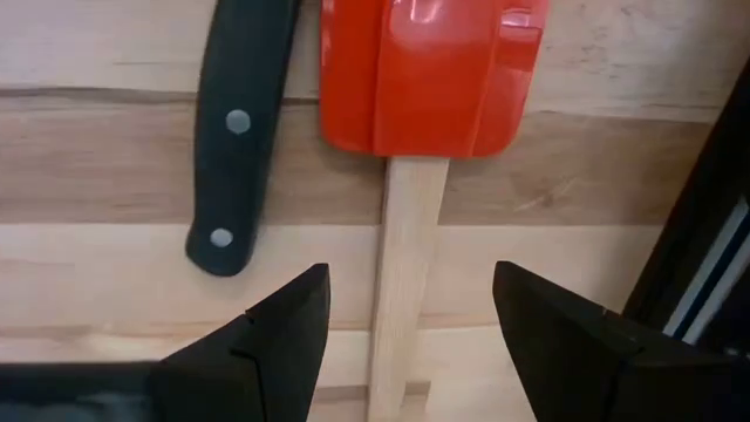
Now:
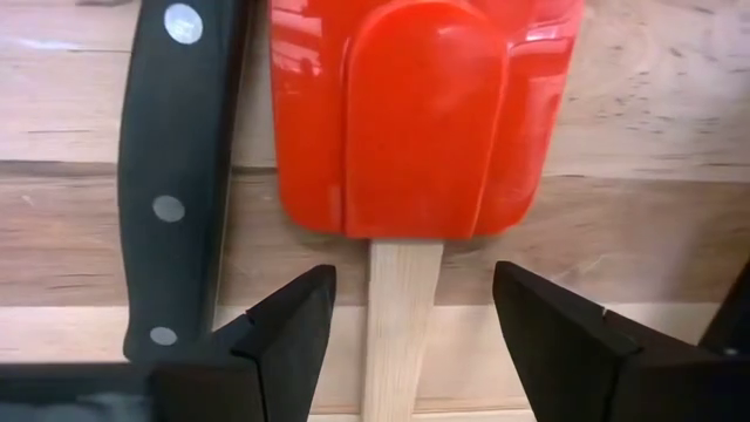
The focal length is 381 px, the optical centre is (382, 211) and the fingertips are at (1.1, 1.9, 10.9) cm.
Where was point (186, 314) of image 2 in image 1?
[241, 223]
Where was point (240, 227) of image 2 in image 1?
[284, 152]
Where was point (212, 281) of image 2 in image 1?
[260, 198]
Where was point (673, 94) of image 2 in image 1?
[624, 45]
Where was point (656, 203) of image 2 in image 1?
[613, 137]
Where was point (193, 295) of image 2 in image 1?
[247, 208]
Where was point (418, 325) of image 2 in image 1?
[424, 244]
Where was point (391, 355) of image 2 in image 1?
[402, 272]
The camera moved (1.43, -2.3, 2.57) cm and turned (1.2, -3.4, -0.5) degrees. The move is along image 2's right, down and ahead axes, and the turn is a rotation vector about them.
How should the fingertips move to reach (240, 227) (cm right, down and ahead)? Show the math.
Same point in image 1: (284, 152)
Lens distortion: small
Without the rotation = (284, 152) rotated by (-1.2, 3.4, 0.5) degrees = (308, 160)
Disparity in x = 308 - 240 = 68 px
Pixels from centre = 308 - 382 = -74 px
Depth = (focal length * move right - pixels from centre * move ahead) / disparity = (381 * 1.43 - (-74) * 2.57) / 68 = (544.83 - (-190.18)) / 68 = 735.01 / 68 = 10.8 cm
Right of the camera = (x - centre x) * depth / focal length = (240 - 382) * 10.8 / 381 = -4.0 cm
Down from the camera = (y - centre y) * depth / focal length = (227 - 211) * 10.8 / 381 = 0.5 cm
Offset = (right, down, depth) - fingertips = (-4.0, 0.5, 10.8) - (1.1, 1.9, 10.9) = (-5.1, -1.4, -0.1) cm
Would closing now pinch that exact spot? no
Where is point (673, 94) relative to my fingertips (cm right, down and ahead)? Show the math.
Same point in image 1: (624, 45)
Lens distortion: small
Without the rotation = (624, 45) rotated by (-1.2, 3.4, 0.5) degrees = (656, 50)
Disparity in y = 50 - 94 = -44 px
Pixels from centre = 50 - 211 = -161 px
Depth = (focal length * move down - pixels from centre * move ahead) / disparity = (381 * (-2.3) - (-161) * 2.57) / (-44) = (-876.3 - (-413.77)) / (-44) = -462.53 / (-44) = 10.5 cm
Right of the camera = (x - centre x) * depth / focal length = (673 - 382) * 10.5 / 381 = 8.0 cm
Down from the camera = (y - centre y) * depth / focal length = (94 - 211) * 10.5 / 381 = -3.2 cm
Offset = (right, down, depth) - fingertips = (8.0, -3.2, 10.5) - (1.1, 1.9, 10.9) = (6.9, -5.1, -0.4) cm
Would closing now pinch that exact spot? no
